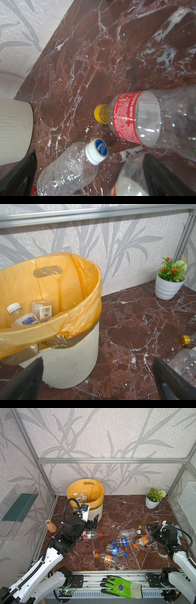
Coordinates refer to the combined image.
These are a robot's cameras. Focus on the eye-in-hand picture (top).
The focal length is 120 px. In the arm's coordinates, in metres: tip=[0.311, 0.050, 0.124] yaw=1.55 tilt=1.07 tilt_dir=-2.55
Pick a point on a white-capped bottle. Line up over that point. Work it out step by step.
White-capped bottle: at (69, 168)
Spot straight below the gripper: (145, 147)
Error right in the image ~ -0.100 m
Error up in the image ~ -0.031 m
Image right, in the arm's axes = (cos(yaw), sin(yaw)) = (cos(1.55), sin(1.55)) = (0.021, 1.000)
Image up, in the arm's axes = (-sin(yaw), cos(yaw)) = (-1.000, 0.021)
Move = error right * image right + error up * image up = -0.100 * (0.021, 1.000) + (-0.031) * (-1.000, 0.021) = (0.029, -0.101) m
Goal = tip + move = (0.311, 0.050) + (0.029, -0.101) = (0.340, -0.051) m
Length of the move = sqrt(0.029**2 + (-0.101)**2) = 0.105 m
Lined up before the move (within 0.02 m)? 0.105 >= 0.02, so no
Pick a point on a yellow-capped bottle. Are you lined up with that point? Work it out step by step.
Yellow-capped bottle: at (162, 122)
Spot straight below the gripper: (145, 147)
Error right in the image ~ 0.042 m
Error up in the image ~ 0.026 m
Image right, in the arm's axes = (cos(yaw), sin(yaw)) = (cos(1.55), sin(1.55)) = (0.021, 1.000)
Image up, in the arm's axes = (-sin(yaw), cos(yaw)) = (-1.000, 0.021)
Move = error right * image right + error up * image up = 0.042 * (0.021, 1.000) + 0.026 * (-1.000, 0.021) = (-0.025, 0.043) m
Goal = tip + move = (0.311, 0.050) + (-0.025, 0.043) = (0.286, 0.093) m
Length of the move = sqrt((-0.025)**2 + 0.043**2) = 0.050 m
Lined up (within 0.02 m)? 0.050 >= 0.02, so no
